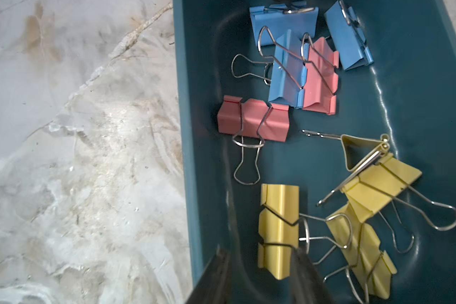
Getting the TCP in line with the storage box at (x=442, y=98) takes 11.4 centimetres right and 3.4 centimetres up.
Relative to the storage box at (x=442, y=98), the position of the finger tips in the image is lower.
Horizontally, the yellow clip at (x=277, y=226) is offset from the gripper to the right.
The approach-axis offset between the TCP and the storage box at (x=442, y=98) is 8.1 centimetres.
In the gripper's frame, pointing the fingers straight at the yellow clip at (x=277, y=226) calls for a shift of 1.0 centimetres right and 4.1 centimetres down.
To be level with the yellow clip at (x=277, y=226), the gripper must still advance 5.2 centimetres.
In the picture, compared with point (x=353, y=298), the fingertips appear higher.
